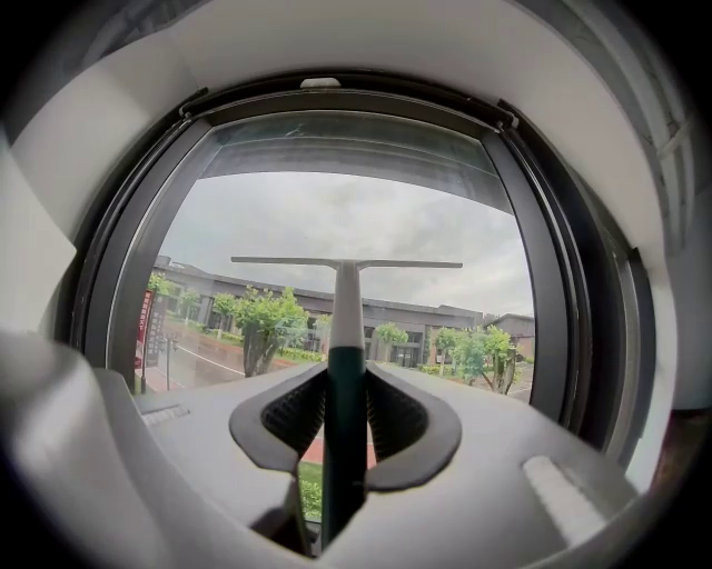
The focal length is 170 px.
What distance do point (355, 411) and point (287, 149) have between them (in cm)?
43.9

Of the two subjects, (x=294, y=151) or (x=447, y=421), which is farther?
(x=294, y=151)

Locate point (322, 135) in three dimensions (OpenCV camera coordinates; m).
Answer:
(-0.064, -0.320, 0.298)

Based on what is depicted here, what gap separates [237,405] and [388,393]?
67 millimetres

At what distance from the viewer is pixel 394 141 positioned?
0.955ft

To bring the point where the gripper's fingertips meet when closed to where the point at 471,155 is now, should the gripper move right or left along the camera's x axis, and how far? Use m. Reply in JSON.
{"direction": "right", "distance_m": 0.284}

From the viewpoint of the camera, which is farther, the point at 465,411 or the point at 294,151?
the point at 294,151

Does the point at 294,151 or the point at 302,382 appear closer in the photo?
the point at 302,382

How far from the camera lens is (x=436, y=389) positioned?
0.208 ft

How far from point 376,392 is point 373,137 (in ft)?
1.401

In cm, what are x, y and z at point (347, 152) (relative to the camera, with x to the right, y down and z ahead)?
(-0.7, -25.6, 28.9)

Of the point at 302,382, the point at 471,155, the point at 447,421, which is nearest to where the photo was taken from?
the point at 447,421

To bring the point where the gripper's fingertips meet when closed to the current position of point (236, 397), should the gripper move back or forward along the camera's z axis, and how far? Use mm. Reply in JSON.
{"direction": "back", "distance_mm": 57}

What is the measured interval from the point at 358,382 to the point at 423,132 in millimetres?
478

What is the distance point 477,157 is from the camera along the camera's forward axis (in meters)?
0.284

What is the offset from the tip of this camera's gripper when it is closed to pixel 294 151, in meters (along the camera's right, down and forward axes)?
(-0.114, -0.326, 0.188)

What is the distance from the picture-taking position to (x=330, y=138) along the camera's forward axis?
0.972 feet

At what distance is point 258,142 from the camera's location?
30.1 cm

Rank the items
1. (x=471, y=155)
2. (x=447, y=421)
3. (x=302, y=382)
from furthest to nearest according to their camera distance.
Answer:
(x=471, y=155) → (x=302, y=382) → (x=447, y=421)

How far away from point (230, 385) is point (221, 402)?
1.4 centimetres

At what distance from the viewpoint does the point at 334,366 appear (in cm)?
9.2

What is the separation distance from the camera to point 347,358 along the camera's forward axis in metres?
0.095

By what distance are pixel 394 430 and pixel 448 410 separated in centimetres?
3.3

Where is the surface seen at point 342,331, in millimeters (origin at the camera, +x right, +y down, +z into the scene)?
(-6, 33, 104)

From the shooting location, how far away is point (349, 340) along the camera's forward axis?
0.330 feet

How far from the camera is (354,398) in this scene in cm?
7.9

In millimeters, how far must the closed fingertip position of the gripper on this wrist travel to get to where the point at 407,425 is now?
60
